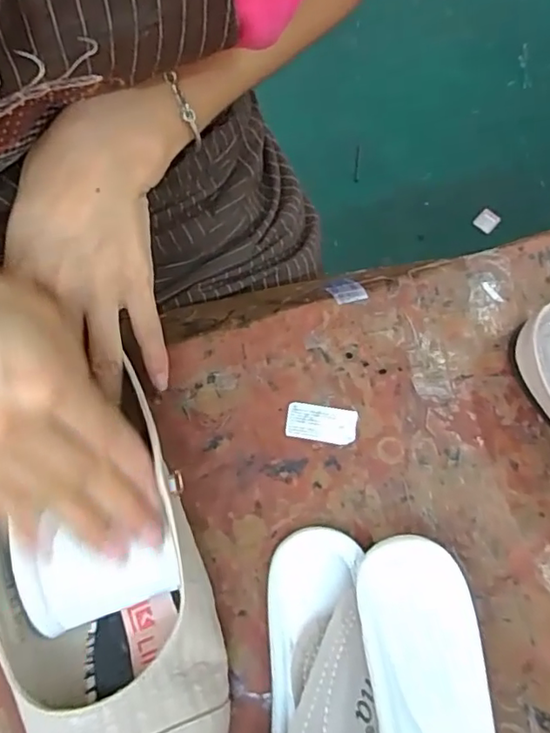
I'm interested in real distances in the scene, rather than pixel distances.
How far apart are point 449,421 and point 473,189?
3.353ft

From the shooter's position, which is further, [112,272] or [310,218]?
[310,218]

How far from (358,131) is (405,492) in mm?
1078

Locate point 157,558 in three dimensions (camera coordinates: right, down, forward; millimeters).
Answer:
(-58, 93, 283)

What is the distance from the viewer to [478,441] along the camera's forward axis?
0.340 m

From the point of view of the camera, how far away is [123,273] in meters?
0.286

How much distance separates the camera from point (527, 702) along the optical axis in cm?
30.6

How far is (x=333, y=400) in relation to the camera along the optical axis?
1.114 ft

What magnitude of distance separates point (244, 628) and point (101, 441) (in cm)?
12.9

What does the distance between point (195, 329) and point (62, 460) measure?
0.127 meters

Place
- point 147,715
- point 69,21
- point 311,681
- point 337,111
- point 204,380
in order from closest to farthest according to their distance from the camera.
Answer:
point 69,21 → point 147,715 → point 311,681 → point 204,380 → point 337,111

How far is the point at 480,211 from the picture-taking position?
1212 millimetres

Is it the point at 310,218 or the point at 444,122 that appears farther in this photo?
the point at 444,122

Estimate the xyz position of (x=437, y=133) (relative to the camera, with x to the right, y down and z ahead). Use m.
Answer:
(0.356, -0.514, 1.248)

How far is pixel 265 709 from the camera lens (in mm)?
292

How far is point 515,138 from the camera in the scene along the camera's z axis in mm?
1275

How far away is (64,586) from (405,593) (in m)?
0.162

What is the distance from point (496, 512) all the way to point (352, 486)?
8.1cm

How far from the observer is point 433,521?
32.5cm

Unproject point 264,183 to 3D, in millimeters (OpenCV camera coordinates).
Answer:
(-9, -146, 448)

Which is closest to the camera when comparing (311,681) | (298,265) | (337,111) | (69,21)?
(69,21)

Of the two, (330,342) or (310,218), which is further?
(310,218)

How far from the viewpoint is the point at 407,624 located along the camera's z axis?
0.277 meters
